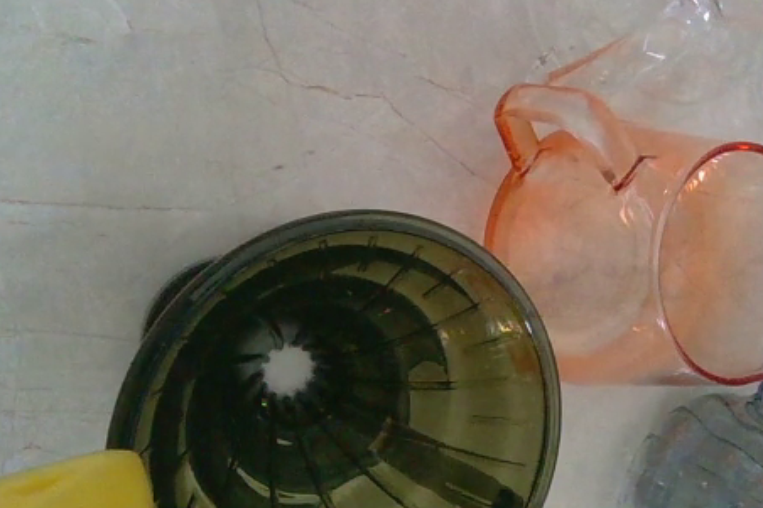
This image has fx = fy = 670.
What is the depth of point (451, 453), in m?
0.190
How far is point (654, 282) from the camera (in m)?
0.186
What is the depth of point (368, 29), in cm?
23.3
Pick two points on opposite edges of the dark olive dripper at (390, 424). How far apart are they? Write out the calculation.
Actual span ~ 10.5 cm
Endpoints: (110, 424), (559, 424)
Span in pixels = 559 - 110 = 449 px
